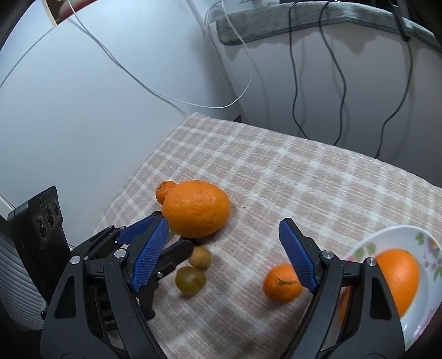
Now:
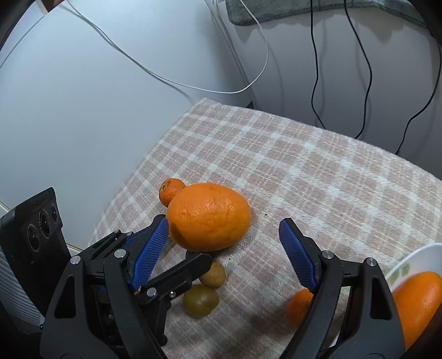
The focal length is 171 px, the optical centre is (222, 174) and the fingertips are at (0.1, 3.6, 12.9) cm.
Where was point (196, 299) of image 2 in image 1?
[185, 276]
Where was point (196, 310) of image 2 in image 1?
[185, 286]
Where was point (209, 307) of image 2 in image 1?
[196, 284]
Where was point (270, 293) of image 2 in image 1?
[250, 272]
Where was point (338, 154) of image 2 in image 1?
[308, 157]
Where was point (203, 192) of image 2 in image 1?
[191, 187]
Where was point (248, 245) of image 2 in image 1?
[230, 232]
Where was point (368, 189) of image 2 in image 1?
[334, 184]
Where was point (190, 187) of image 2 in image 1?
[181, 184]
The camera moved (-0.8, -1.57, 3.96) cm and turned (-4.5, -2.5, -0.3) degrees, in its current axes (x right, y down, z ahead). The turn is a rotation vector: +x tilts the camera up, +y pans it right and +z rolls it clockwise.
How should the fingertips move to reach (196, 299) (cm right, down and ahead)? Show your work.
Match in image 1: (185, 276)
Lens distortion: too large to triangulate
Depth ≈ 11.5 cm
Right of the camera ≈ -2.2 cm
Down from the camera ≈ 10.6 cm
From the fingertips = (right, down, depth) - fingertips = (-2.2, 10.6, 11.5) - (0.1, 3.6, 12.9) = (-2.3, 7.0, -1.4) cm
Between the fingers? no
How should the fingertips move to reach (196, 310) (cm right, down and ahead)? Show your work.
Match in image 1: (185, 286)
Lens distortion: too large to triangulate
Depth ≈ 11.0 cm
Right of the camera ≈ -2.2 cm
Down from the camera ≈ 11.6 cm
From the fingertips = (right, down, depth) - fingertips = (-2.2, 11.6, 11.0) - (0.1, 3.6, 12.9) = (-2.3, 8.0, -1.9) cm
Between the fingers? no
